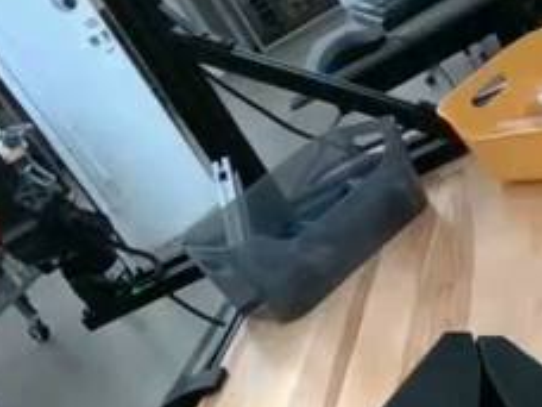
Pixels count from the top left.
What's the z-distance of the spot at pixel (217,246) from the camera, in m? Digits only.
0.695

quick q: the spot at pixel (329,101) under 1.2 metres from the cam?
Yes

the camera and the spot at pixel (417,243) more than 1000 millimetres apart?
No

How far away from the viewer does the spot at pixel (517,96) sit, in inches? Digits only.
26.2

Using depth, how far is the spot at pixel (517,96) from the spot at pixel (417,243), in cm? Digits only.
16.5

